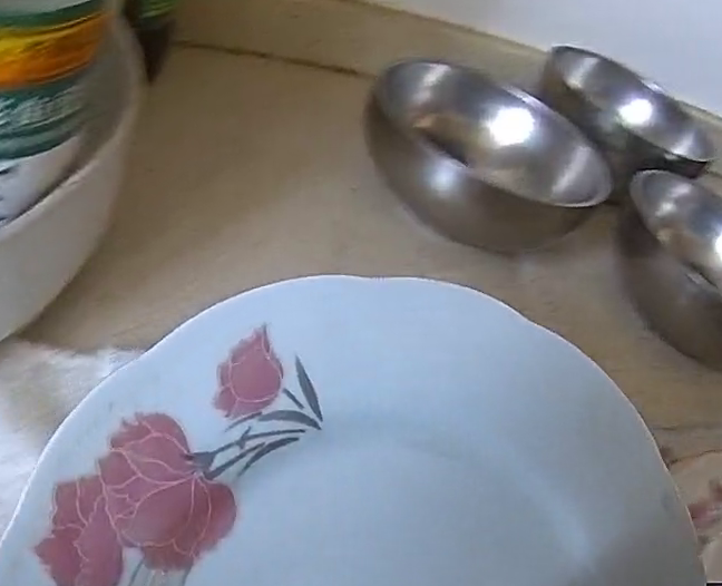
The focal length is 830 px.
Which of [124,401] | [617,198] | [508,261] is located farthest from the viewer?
[617,198]

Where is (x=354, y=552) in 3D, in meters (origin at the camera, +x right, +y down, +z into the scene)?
(-0.001, 0.050, 0.158)

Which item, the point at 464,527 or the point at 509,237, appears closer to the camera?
the point at 464,527

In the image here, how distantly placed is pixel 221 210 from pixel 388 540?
0.219 metres

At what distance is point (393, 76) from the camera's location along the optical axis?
0.388 m

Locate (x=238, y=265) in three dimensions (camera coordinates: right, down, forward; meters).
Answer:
(-0.047, -0.011, 0.326)

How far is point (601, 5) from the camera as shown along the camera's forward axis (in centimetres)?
51.8

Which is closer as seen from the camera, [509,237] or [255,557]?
[255,557]

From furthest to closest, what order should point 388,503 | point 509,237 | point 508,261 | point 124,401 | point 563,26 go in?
1. point 563,26
2. point 508,261
3. point 509,237
4. point 388,503
5. point 124,401

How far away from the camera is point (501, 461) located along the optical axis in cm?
17.3

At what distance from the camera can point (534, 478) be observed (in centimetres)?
17.5

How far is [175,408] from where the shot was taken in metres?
0.147

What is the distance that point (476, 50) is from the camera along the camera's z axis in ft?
1.676

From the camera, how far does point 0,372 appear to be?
0.237 m

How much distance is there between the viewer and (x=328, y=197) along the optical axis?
0.386m

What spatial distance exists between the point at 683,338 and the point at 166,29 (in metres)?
0.291

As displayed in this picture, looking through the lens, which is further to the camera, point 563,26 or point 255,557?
point 563,26

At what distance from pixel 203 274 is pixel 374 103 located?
11.3 cm

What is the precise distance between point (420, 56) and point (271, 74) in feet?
0.319

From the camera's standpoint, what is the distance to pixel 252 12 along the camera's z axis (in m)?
0.460

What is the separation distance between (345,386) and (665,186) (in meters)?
0.315

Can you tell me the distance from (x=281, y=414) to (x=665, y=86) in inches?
20.36

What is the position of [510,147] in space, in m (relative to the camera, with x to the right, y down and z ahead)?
(0.076, -0.075, 0.415)
